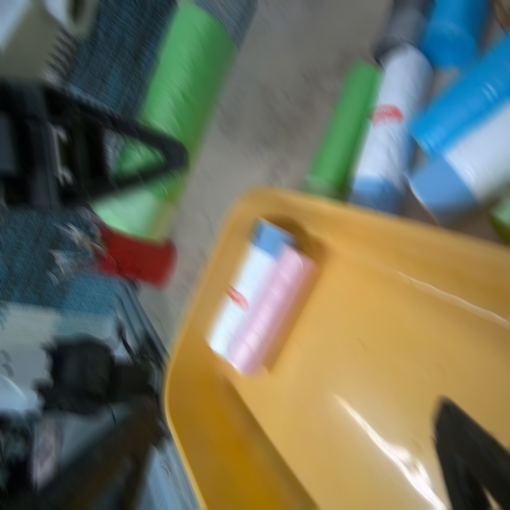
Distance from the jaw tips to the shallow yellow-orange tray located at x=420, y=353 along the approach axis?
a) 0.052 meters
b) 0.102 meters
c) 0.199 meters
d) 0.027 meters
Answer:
b
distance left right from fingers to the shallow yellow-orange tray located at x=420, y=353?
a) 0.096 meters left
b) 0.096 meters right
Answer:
b
